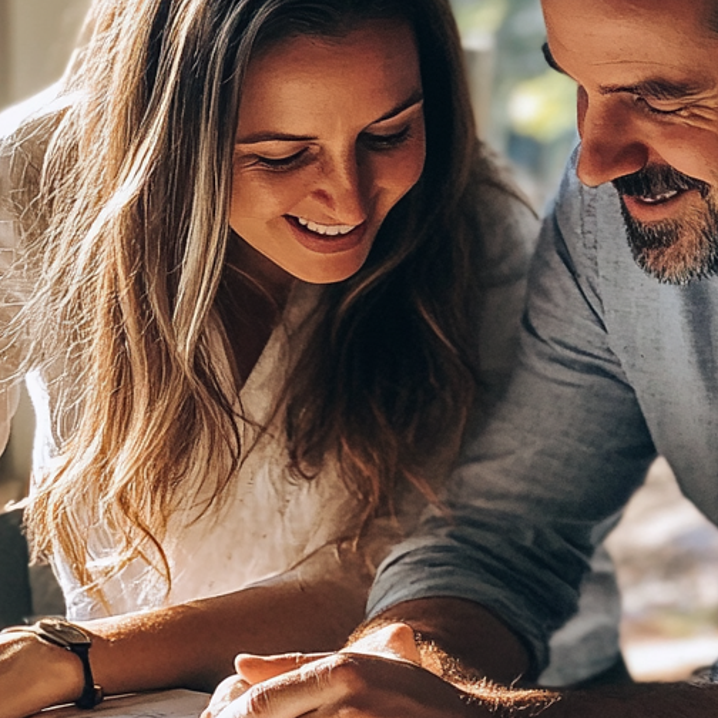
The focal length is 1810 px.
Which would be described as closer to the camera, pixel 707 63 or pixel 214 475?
pixel 707 63

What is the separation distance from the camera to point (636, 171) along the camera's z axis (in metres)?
1.42

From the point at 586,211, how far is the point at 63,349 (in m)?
0.49

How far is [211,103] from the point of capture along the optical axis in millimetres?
1480

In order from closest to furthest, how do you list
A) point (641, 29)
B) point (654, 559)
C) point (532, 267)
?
point (641, 29)
point (532, 267)
point (654, 559)

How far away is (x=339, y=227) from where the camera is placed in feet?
5.06

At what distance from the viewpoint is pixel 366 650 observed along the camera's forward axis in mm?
1338

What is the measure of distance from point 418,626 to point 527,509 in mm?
187

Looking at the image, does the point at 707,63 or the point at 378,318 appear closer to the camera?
the point at 707,63

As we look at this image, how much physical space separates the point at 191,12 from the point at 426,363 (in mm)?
379

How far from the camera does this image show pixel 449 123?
1.62 meters

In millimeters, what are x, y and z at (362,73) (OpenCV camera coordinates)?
(3, -233, 1476)

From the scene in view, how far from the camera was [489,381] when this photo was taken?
1.65 metres

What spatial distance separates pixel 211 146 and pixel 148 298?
16 centimetres

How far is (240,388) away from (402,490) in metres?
0.18

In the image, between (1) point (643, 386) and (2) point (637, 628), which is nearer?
(1) point (643, 386)

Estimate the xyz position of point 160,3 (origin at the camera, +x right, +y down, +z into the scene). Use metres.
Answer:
(-0.17, -0.30, 1.52)

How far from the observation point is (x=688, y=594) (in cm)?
368

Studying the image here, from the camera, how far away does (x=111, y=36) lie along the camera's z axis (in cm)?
160

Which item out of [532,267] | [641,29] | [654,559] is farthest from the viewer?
[654,559]

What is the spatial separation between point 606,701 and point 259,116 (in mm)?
579

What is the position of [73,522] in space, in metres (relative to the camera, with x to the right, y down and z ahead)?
(-0.26, 0.15, 1.67)

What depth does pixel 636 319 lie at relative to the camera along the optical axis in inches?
60.6
